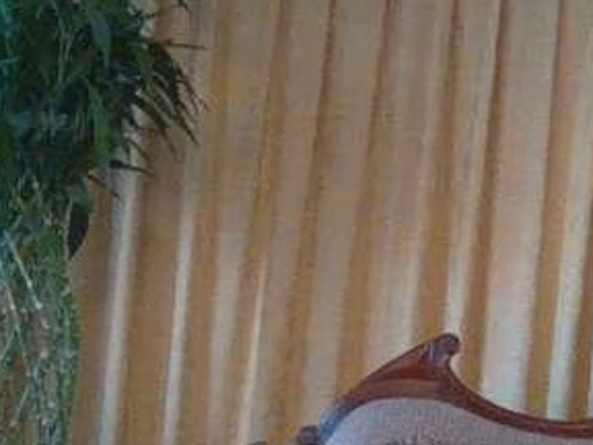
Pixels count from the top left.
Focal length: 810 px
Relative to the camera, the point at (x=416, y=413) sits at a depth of 1.9 m.
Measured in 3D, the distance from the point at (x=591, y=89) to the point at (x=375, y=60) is 0.7 m.
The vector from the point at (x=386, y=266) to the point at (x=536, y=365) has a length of 0.6 m.
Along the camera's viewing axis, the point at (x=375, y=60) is 2.6 m out.
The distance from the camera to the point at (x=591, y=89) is 2.4 m.
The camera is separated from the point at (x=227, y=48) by 2.7 m.
